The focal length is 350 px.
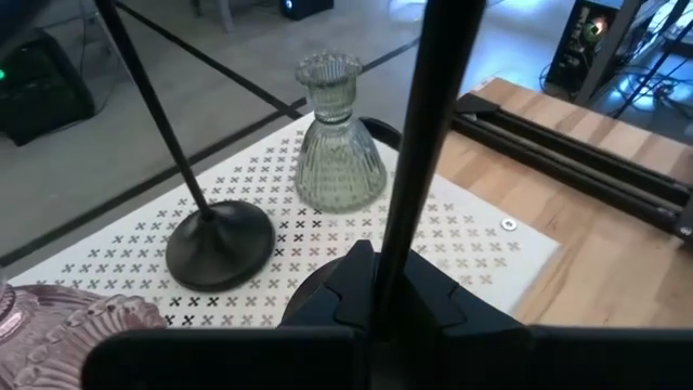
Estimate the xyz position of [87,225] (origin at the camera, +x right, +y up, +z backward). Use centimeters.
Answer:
(-124.1, -12.8, -164.8)

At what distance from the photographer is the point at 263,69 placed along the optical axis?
2.68 meters

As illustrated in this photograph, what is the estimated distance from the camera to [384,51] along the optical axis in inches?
109.94

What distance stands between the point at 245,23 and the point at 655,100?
10.704 feet

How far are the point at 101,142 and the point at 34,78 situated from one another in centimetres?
51.1

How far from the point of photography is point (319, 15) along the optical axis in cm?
341.2

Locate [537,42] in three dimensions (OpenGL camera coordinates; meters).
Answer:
(1.440, 1.191, -2.650)

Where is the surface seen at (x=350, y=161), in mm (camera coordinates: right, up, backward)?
(1, 25, -234)

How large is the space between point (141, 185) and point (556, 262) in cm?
193.5

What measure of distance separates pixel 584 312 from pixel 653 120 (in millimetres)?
1964

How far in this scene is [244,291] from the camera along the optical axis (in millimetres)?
213

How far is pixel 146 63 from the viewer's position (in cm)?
287.7

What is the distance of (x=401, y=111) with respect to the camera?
7.229 ft

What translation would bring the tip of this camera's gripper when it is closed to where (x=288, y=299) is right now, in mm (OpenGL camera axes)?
(-46, -41, -98)

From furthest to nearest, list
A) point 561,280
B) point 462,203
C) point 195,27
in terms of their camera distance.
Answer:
point 195,27, point 561,280, point 462,203

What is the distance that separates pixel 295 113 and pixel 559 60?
64.81 inches

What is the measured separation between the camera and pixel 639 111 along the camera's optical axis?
1.80 metres

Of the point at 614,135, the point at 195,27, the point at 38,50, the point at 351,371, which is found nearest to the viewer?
the point at 351,371

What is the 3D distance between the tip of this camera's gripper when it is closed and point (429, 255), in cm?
12.2

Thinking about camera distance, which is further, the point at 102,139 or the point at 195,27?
the point at 195,27

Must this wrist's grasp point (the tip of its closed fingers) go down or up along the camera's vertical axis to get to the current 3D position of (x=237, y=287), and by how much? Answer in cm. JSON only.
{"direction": "down", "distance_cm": 3.5}

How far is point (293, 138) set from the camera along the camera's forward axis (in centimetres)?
31.8

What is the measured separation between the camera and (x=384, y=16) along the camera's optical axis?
3.28 metres

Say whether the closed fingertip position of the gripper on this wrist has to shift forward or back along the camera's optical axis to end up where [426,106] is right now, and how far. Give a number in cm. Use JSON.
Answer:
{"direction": "back", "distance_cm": 6.1}

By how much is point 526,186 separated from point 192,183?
43.6cm

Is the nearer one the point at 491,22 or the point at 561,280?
the point at 561,280
